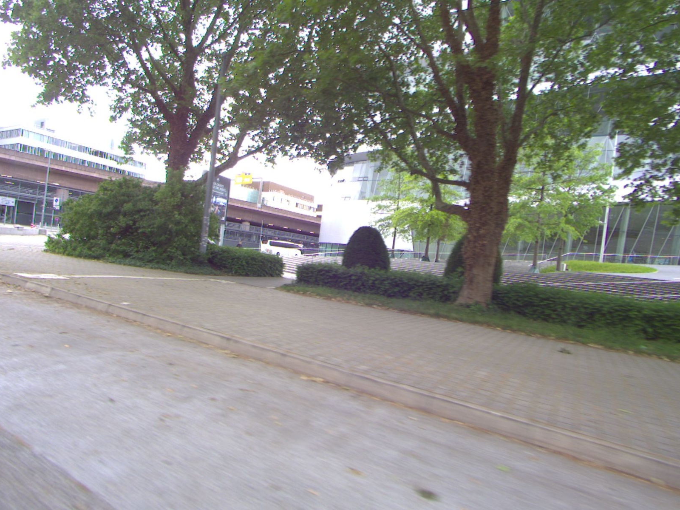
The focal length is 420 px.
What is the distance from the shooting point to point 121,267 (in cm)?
1471

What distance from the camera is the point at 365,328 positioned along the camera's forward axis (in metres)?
8.19

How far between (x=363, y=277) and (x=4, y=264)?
10.6 m

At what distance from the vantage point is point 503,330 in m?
10.9

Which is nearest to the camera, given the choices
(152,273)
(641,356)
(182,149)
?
(641,356)

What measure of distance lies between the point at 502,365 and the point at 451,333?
2.66 m

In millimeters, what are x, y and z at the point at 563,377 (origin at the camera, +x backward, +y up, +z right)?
(-5977, -1669, 3161)

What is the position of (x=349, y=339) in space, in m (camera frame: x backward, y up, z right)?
(-6.84, -1.34, 0.16)

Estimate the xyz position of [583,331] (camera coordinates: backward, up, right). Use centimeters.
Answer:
(-1083, -189, 622)

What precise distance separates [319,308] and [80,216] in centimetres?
1292

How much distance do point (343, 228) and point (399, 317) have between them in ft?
217

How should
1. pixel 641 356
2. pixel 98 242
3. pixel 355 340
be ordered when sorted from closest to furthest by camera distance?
1. pixel 355 340
2. pixel 641 356
3. pixel 98 242

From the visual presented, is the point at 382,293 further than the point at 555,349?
Yes

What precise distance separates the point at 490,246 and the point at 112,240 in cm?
1483

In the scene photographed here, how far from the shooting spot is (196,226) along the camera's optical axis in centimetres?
2008

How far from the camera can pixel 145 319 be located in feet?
22.6

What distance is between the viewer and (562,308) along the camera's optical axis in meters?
12.1

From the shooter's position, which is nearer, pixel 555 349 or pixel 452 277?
pixel 555 349

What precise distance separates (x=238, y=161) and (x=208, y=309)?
43.7 ft

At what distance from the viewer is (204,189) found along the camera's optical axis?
759 inches

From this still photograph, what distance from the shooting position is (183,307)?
8.18m

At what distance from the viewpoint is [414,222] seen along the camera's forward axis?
40136mm

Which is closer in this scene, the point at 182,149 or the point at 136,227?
the point at 136,227
